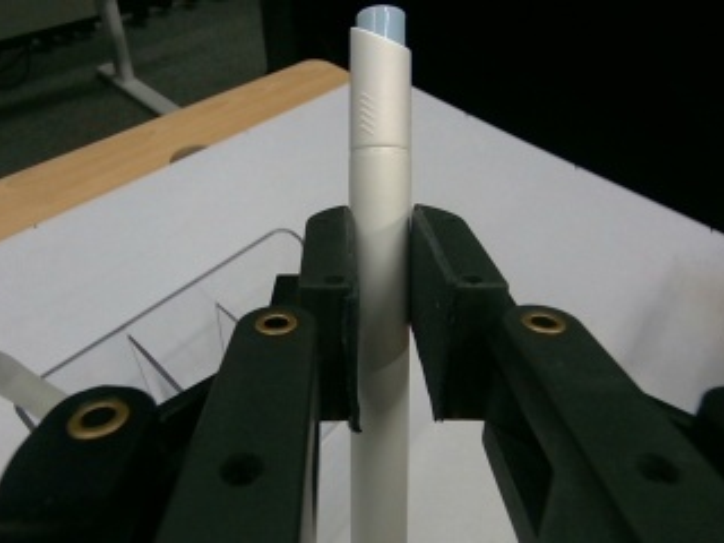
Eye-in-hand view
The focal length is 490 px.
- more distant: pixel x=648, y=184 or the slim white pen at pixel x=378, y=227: pixel x=648, y=184
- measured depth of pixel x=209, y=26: 215 cm
